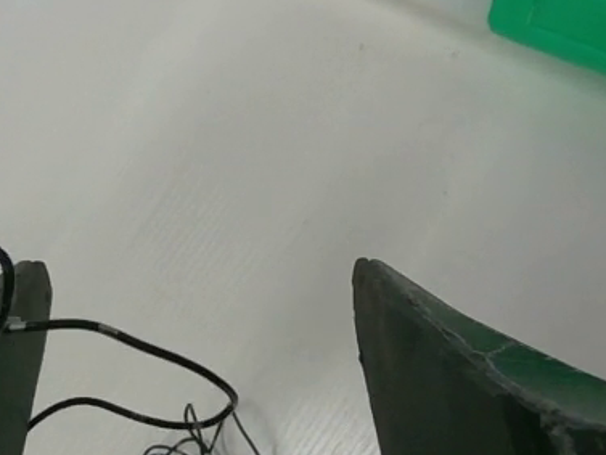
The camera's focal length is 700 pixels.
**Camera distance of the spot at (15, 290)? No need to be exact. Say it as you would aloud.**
twelve centimetres

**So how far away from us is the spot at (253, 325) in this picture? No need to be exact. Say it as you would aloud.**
thirty centimetres

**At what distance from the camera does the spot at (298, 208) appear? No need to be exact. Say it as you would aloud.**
thirty-one centimetres

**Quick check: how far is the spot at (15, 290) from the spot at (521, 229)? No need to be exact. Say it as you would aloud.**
twenty centimetres

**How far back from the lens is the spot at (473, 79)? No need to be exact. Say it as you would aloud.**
thirty centimetres

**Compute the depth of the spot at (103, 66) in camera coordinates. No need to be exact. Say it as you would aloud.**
thirty-nine centimetres

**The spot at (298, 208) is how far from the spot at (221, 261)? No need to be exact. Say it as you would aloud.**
four centimetres

